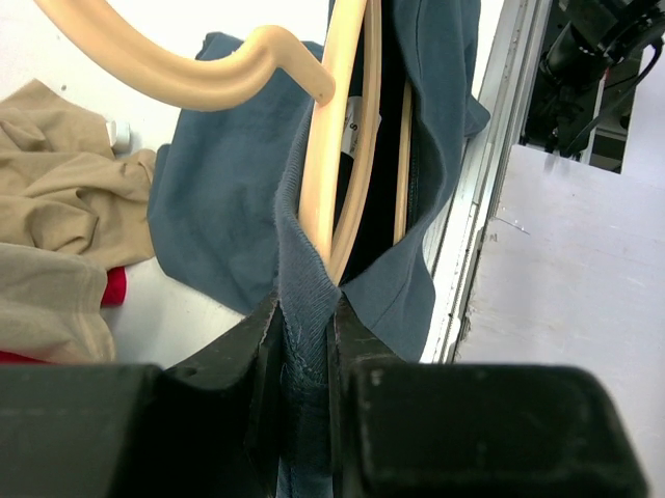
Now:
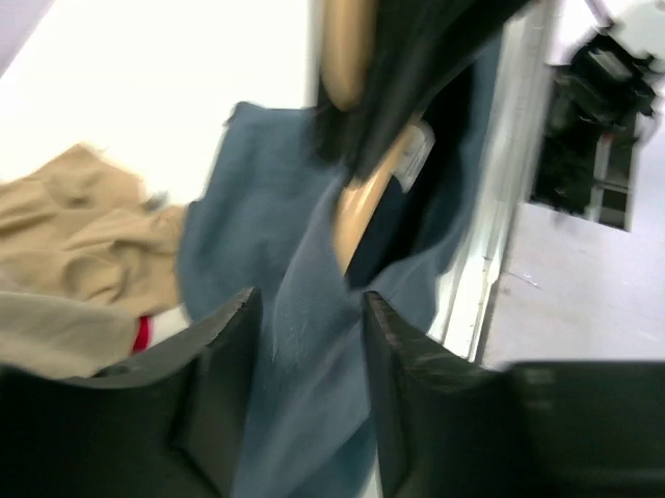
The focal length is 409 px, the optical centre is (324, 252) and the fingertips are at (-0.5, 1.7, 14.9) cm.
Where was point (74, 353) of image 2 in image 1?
[35, 305]
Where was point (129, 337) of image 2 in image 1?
[101, 290]
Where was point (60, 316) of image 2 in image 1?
[19, 267]
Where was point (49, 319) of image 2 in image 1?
[6, 269]
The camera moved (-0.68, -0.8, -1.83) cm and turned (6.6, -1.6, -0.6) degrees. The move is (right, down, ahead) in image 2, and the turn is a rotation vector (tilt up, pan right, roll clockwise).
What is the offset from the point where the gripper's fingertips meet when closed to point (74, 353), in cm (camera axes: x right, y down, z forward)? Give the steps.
Match in image 1: (35, 305)
Lens distortion: small
Without the rotation = (35, 305) rotated by (-6.6, 1.6, 0.6) degrees = (45, 349)
Shift in x = 45 - 74 = -29 px
Pixels from centre = 45 - 324 = -279 px
Depth = (focal length * move right - pixels from centre * move ahead) / shift = (409 * (-0.68) - (-279) * (-1.83)) / (-29) = (-278.12 - 510.57) / (-29) = -788.69 / (-29) = 27.2 cm
Right of the camera ≈ -16.9 cm
Down from the camera ≈ 6.8 cm
From the fingertips = (right, down, depth) - fingertips = (-16.9, 6.8, 27.2) - (-0.5, 1.7, 14.9) = (-16.4, 5.1, 12.3) cm
Between the fingers? no
